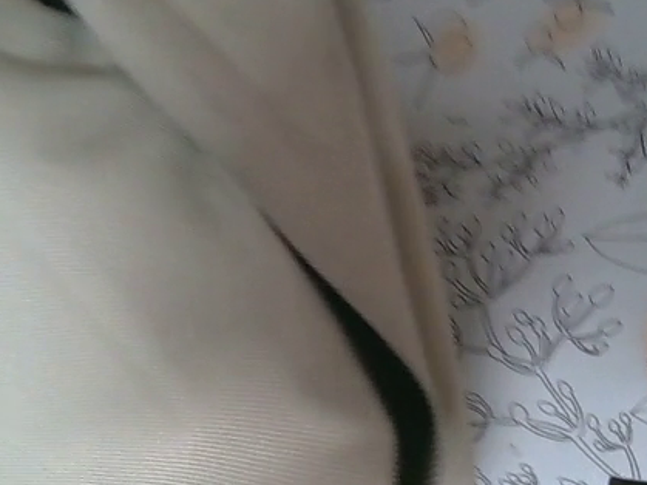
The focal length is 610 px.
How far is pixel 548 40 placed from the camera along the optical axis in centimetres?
15.3

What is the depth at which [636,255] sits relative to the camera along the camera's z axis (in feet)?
0.474

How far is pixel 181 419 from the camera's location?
127 mm

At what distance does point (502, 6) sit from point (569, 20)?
17 millimetres

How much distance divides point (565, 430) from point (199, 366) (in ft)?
0.312

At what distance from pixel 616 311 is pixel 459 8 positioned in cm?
8.9

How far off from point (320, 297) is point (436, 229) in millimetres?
52

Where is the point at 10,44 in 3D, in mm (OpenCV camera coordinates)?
(-65, -41, 134)

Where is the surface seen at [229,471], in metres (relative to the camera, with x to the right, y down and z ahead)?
(-0.020, 0.048, 0.125)

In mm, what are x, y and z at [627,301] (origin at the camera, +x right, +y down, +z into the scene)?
(76, 15, 145)

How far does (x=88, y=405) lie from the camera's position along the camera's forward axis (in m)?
0.133

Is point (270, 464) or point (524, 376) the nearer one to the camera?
point (270, 464)

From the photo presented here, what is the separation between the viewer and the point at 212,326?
0.409ft

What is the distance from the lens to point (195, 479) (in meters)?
0.127

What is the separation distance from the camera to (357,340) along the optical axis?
0.125 meters

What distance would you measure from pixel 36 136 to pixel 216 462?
0.076 meters

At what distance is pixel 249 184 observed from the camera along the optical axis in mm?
123

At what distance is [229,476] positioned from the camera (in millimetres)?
125

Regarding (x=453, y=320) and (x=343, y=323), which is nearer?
(x=343, y=323)

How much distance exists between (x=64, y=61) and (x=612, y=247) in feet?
0.437
